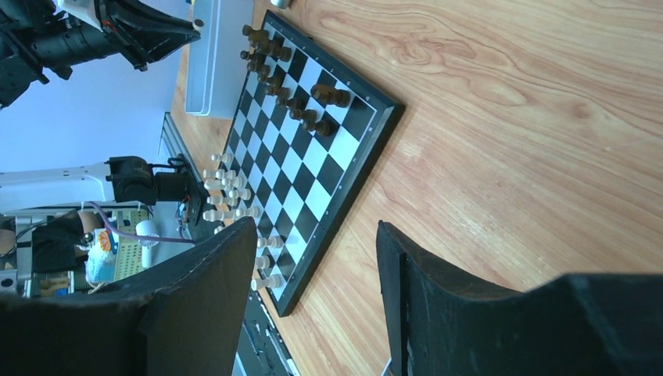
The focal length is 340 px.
I'm checking: the board seen at [319, 196] further than 20 cm from the camera? -> yes
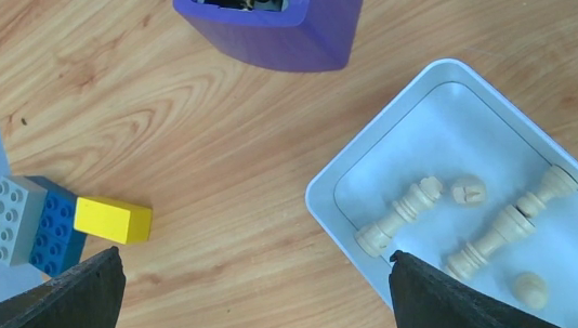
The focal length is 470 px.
I'm checking: the tray seen at [463, 127] further than 20 cm from the camera? -> yes
